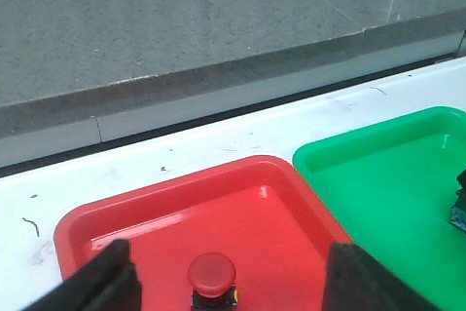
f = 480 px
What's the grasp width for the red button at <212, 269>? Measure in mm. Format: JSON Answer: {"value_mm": 37}
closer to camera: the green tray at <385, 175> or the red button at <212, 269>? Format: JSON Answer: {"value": "red button"}
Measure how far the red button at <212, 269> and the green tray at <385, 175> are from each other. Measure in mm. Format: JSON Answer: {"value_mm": 287}
